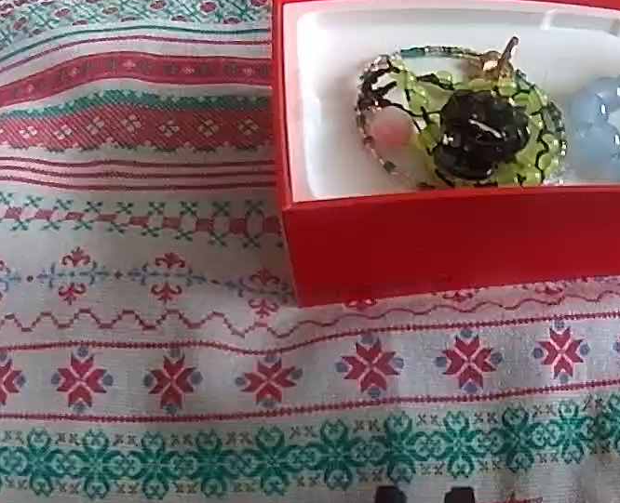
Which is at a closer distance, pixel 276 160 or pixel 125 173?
pixel 276 160

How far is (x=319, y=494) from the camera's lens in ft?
0.467

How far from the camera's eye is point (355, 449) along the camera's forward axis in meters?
0.146

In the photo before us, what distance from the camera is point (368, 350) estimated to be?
0.519 feet

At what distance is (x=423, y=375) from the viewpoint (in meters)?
0.155

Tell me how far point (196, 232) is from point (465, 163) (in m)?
0.088

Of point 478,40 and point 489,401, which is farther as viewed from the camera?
point 478,40

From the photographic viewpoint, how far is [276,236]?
7.36 inches

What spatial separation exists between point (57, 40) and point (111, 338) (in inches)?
5.43

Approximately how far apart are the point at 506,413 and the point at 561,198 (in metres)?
0.063

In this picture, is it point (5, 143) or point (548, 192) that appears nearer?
point (548, 192)

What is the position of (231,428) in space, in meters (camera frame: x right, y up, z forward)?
(-0.022, -0.046, 0.149)

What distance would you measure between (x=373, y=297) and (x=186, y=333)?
0.056 m

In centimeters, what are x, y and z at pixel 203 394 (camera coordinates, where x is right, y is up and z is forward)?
(-3.0, -3.8, 15.3)

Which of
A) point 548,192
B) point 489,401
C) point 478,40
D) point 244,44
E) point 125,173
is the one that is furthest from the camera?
point 244,44

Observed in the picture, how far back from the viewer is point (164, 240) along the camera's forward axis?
0.179 m

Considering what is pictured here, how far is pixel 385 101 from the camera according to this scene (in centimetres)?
15.8

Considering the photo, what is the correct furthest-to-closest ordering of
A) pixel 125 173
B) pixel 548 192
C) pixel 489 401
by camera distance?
pixel 125 173 > pixel 489 401 > pixel 548 192

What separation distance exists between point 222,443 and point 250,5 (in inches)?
6.90

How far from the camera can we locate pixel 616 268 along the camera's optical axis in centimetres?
16.3

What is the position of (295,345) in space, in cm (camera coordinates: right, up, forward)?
(-0.4, -2.7, 16.3)

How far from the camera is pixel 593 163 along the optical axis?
0.494 ft

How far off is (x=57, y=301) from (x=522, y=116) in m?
0.141
